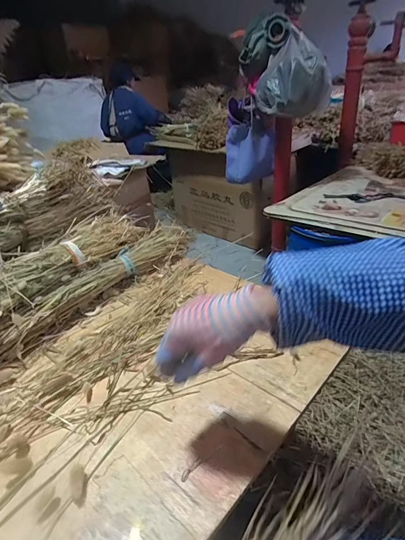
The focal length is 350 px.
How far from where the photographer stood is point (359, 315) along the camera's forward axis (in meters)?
0.34

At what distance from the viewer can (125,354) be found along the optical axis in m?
0.58

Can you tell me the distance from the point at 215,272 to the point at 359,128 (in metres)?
1.96

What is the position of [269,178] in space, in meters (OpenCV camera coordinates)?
(0.345, -0.470, 1.791)

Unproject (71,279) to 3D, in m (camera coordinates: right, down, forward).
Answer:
(-0.266, 0.020, 0.709)

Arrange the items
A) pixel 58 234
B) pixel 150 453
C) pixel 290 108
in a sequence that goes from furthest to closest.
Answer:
pixel 290 108, pixel 58 234, pixel 150 453

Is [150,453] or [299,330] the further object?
[150,453]

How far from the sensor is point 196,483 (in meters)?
0.41

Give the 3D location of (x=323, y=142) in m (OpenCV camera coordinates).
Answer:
(0.790, -0.830, 2.276)

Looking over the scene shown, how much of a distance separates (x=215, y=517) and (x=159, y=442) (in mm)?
116

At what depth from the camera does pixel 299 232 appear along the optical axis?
1.19 meters

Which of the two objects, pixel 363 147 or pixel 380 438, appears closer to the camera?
pixel 380 438

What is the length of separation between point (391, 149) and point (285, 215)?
0.75 meters

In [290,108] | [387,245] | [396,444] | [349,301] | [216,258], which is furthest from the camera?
[216,258]

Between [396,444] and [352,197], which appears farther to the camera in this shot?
[352,197]

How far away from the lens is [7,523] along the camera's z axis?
386 millimetres

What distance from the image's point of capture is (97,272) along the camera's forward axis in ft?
2.45

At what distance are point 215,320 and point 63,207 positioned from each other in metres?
0.69

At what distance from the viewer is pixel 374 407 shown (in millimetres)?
1086

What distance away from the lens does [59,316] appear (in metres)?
0.68

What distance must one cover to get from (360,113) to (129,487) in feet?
8.71

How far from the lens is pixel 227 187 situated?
2065 mm

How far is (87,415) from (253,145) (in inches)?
57.22
